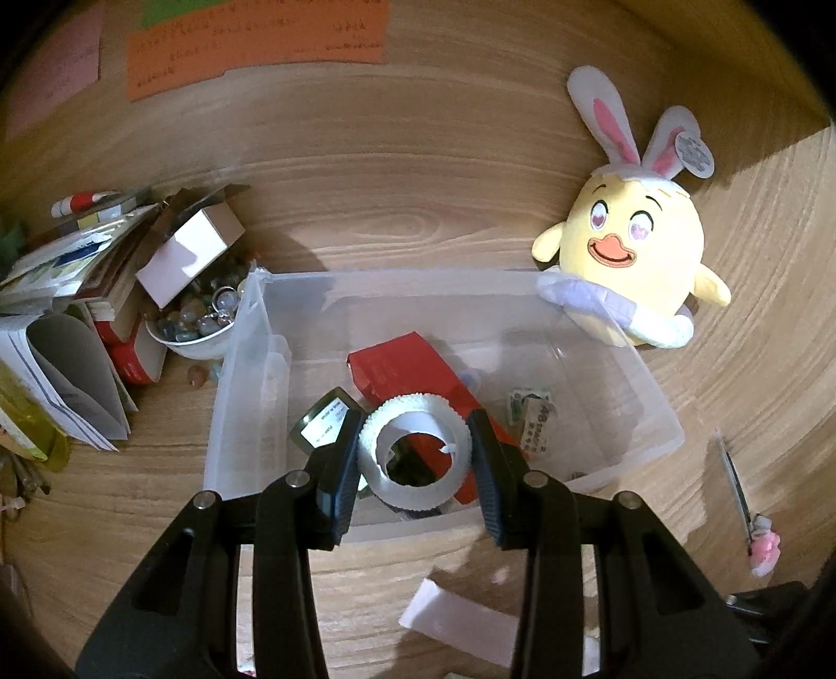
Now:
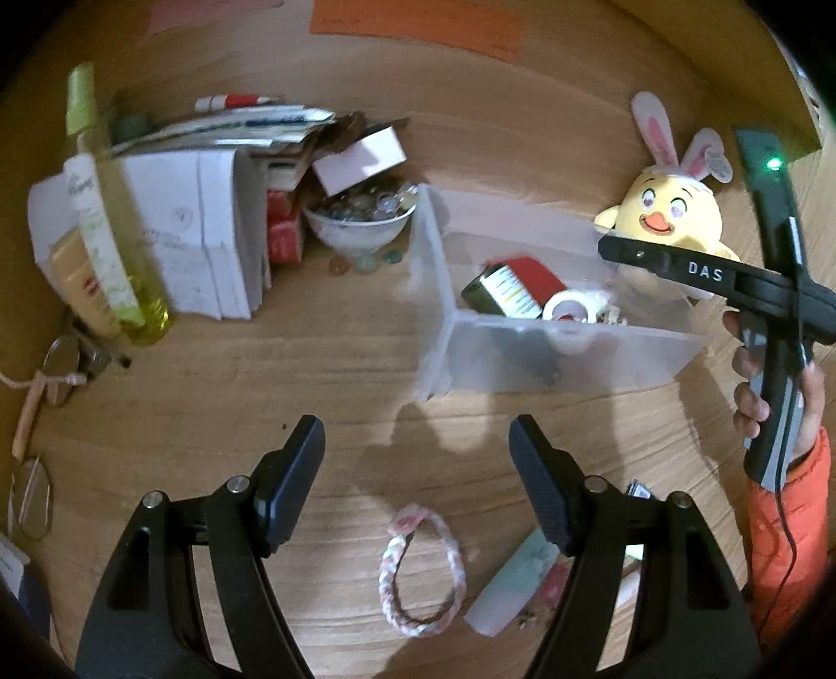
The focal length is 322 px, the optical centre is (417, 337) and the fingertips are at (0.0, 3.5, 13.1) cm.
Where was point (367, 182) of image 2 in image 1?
[203, 277]
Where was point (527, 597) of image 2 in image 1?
out of view
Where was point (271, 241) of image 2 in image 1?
[120, 367]
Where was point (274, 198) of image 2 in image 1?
[104, 328]
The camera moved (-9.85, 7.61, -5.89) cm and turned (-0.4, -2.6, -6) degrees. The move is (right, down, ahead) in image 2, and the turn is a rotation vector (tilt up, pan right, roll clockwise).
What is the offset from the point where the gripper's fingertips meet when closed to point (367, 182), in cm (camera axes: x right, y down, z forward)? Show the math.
In image 1: (203, 277)
Lens distortion: too large to triangulate
Estimated depth ≈ 27.0 cm
Right of the camera ≈ -4.6 cm
Down from the camera ≈ -14.3 cm
From the fingertips = (right, down, depth) - fingertips = (-4.6, -14.3, 27.0) - (0.0, 3.5, 13.1) = (-4.6, -17.8, 13.9) cm
Between the fingers? no
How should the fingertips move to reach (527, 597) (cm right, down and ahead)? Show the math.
In image 1: out of view, so can't triangulate
Estimated depth ≈ 11.6 cm
Right of the camera ≈ 5.6 cm
Down from the camera ≈ 13.2 cm
From the fingertips = (right, down, depth) - fingertips = (5.6, 13.2, 11.6) - (0.0, 3.5, 13.1) = (5.6, 9.7, -1.5) cm
Between the fingers? no
